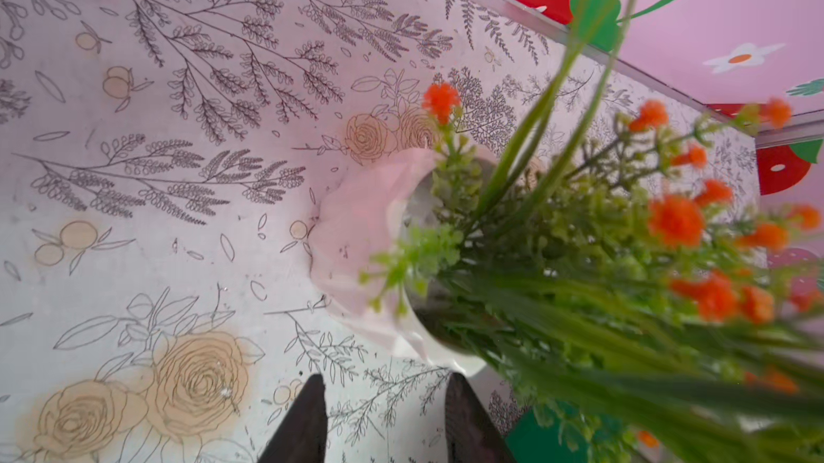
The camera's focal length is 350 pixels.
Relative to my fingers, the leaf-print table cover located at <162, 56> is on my left.
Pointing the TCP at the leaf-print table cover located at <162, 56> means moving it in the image up.
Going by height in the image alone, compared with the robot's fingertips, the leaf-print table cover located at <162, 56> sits higher.
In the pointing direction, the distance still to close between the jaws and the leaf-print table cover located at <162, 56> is 4.2 in.
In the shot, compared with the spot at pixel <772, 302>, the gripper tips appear lower.
